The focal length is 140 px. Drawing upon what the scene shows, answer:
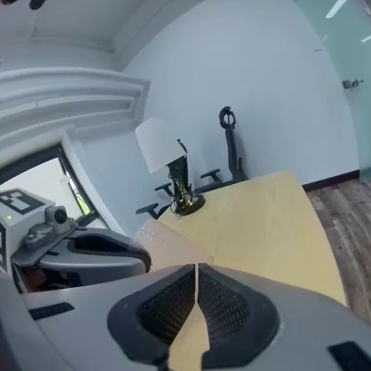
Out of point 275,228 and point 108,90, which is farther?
point 108,90

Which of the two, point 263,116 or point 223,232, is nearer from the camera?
point 223,232

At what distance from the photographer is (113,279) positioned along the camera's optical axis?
0.101 m

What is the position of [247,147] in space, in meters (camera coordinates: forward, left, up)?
(1.379, -0.659, 0.421)

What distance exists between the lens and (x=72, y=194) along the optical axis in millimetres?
1463

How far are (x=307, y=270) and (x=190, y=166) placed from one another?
1.713m

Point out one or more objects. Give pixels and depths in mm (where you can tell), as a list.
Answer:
- lamp [160, 146]: 477 mm
- wooden table [268, 220]: 280 mm
- pinkish cup [169, 243]

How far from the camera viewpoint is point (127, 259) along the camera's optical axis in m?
0.112

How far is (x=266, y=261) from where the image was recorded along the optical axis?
0.633 ft

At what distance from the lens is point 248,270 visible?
0.640ft

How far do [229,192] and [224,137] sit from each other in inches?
43.81

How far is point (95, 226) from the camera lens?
4.576ft

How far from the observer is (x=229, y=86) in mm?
1210

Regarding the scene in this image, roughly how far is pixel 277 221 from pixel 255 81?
143.8cm

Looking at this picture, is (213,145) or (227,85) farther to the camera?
(213,145)

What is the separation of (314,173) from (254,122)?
0.839 meters

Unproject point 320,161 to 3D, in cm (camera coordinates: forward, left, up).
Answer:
(104.5, -137.3, 27.5)

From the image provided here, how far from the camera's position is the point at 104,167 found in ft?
4.659
